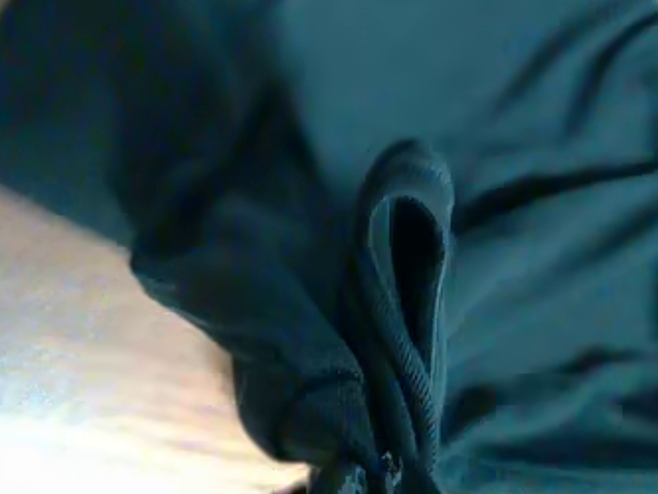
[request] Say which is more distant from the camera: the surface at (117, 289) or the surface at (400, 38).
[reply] The surface at (400, 38).
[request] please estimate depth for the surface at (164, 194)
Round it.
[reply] 10 inches.
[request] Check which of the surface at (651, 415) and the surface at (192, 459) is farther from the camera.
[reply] The surface at (651, 415).
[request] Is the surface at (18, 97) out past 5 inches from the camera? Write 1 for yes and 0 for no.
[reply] 1
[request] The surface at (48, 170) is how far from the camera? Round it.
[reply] 9 inches.
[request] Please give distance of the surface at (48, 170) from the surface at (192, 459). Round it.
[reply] 5 inches.
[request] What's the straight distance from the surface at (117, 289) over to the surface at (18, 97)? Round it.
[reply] 3 inches.
